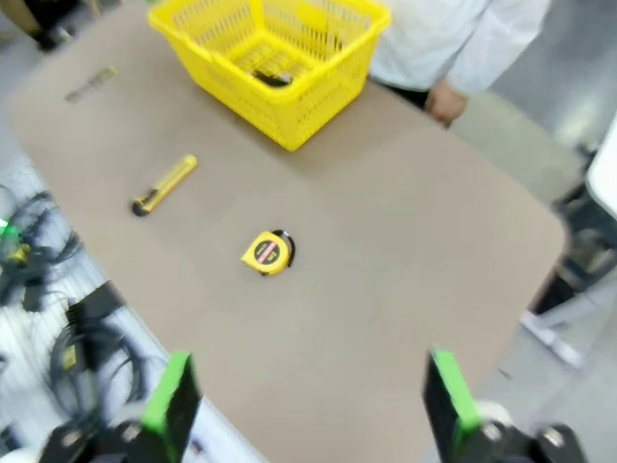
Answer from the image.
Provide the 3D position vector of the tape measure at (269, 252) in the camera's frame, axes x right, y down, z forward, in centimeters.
-5.5, 2.7, 61.7
